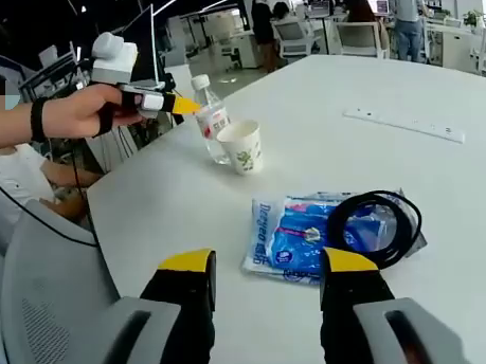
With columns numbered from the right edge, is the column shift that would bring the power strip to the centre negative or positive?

Positive

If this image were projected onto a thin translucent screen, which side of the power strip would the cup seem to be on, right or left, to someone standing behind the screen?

Right

